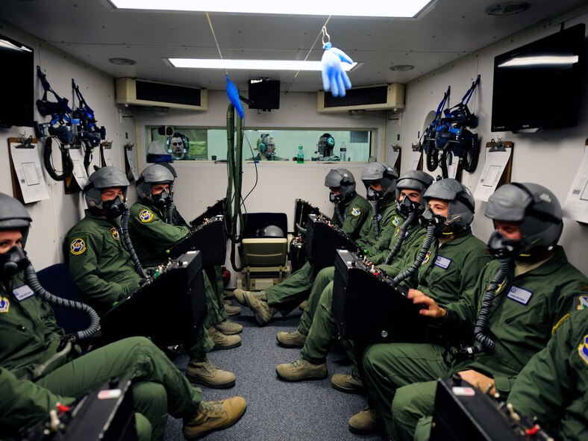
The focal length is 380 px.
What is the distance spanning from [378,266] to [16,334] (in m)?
2.32

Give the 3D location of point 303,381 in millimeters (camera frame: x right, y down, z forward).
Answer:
(67, 1208, 2839)

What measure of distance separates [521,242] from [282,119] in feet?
11.8

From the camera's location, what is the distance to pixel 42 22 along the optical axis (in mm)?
2174

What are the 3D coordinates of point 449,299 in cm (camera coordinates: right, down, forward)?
(95, 49, 235)

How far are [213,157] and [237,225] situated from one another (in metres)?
0.95

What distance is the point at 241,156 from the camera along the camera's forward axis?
3883 millimetres

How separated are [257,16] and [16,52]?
141 cm

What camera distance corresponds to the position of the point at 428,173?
3.75 m

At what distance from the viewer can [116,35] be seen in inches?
97.1

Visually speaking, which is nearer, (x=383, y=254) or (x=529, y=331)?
(x=529, y=331)

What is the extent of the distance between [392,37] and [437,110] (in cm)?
121

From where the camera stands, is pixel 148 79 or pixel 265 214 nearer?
pixel 148 79

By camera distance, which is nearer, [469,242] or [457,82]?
[469,242]

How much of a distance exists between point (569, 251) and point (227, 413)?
7.12 feet

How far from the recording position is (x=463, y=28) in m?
2.38

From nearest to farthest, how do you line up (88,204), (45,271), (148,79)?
(45,271)
(88,204)
(148,79)

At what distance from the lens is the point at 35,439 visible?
1.06 m

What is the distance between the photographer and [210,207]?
172 inches

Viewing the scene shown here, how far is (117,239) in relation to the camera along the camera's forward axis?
9.18 feet

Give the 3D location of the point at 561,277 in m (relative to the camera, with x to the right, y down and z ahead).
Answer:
(1.21, 0.26, 1.75)

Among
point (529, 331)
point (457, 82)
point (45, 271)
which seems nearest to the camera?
point (529, 331)

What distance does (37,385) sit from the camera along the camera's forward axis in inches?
59.7
